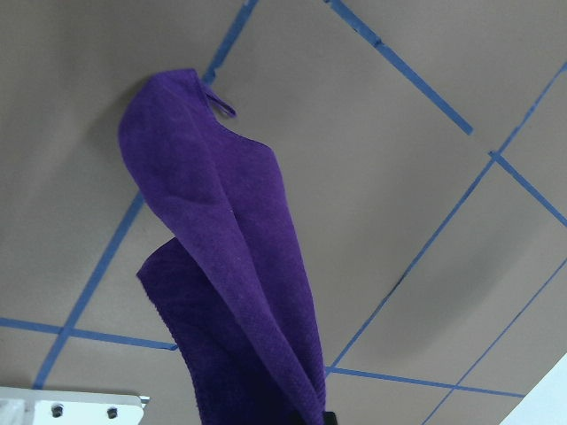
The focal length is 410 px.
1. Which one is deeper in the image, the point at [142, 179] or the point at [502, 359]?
point at [502, 359]
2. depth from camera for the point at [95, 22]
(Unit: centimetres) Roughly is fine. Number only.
30
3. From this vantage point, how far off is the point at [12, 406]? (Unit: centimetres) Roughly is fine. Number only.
41
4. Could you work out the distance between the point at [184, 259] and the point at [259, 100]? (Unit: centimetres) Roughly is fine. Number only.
19
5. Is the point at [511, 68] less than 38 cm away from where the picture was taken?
No.
